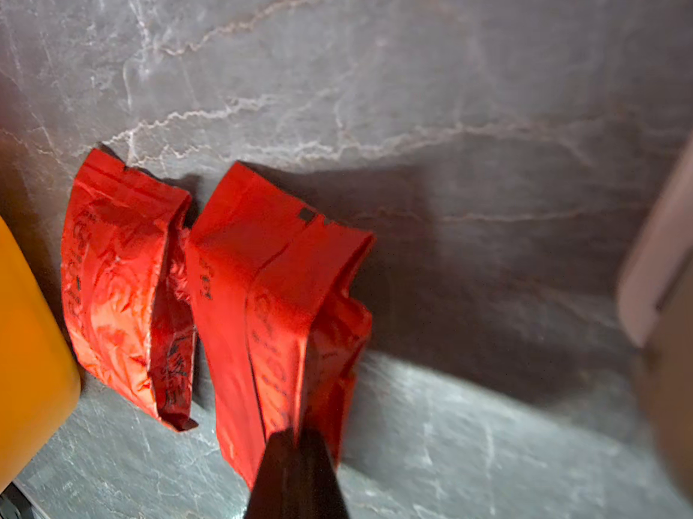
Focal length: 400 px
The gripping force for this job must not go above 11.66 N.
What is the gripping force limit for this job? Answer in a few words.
11.66 N
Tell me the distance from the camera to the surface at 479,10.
Approximately 74 millimeters.
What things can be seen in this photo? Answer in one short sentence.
Two crumpled red packets, part of a yellow object, part of a pinkish-beige object, a dark gripper tip and a grey veined surface are in view.
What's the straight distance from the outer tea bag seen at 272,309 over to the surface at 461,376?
Approximately 49 millimeters.
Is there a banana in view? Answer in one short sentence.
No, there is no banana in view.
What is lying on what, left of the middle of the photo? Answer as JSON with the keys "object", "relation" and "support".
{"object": "red packets", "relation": "on", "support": "grey veined surface"}
